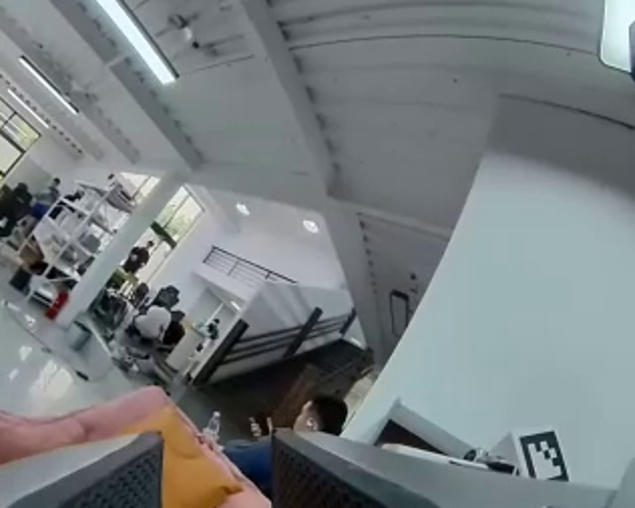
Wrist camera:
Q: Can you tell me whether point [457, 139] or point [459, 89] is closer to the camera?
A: point [459, 89]
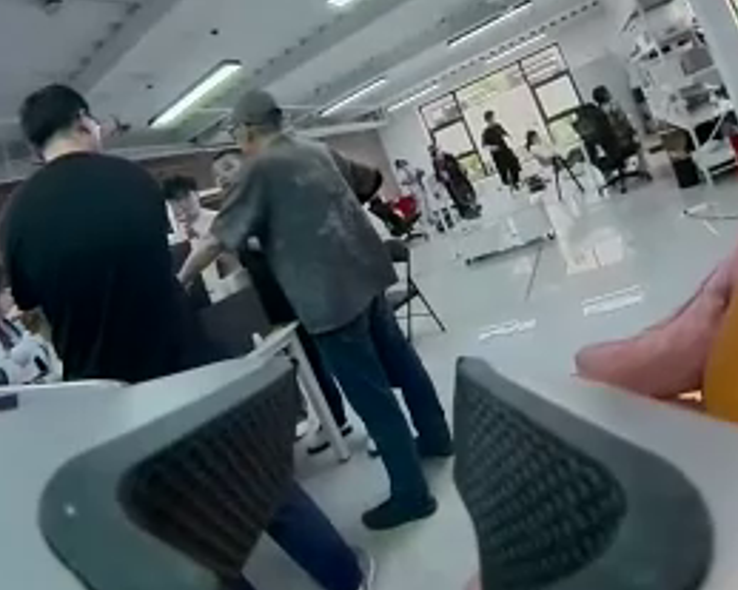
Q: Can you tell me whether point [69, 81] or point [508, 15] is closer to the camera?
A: point [69, 81]
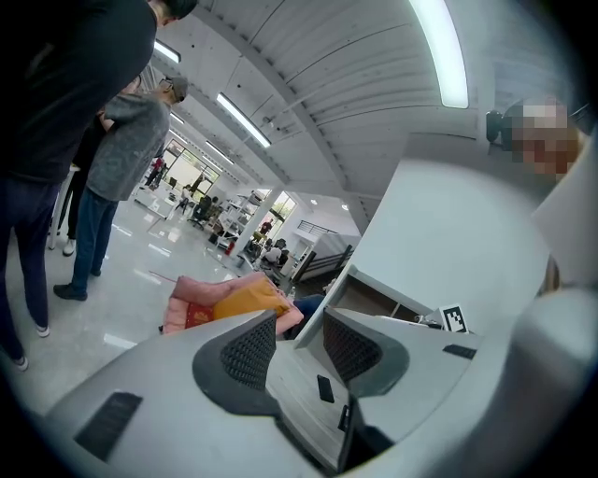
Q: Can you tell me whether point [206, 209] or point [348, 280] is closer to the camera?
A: point [348, 280]
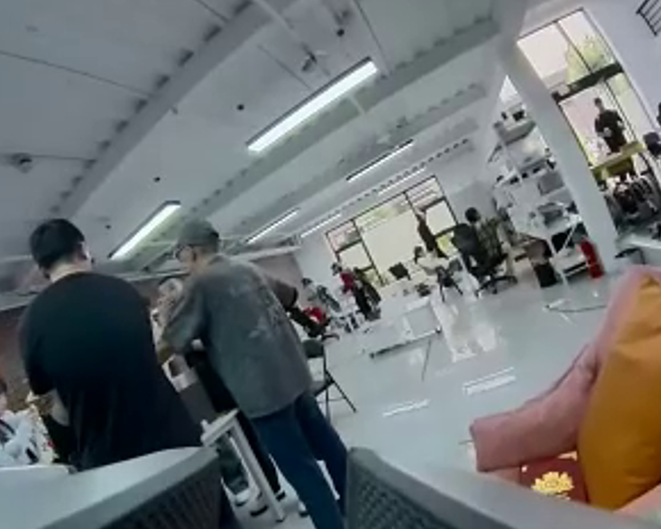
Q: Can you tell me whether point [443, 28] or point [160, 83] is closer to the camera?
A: point [160, 83]
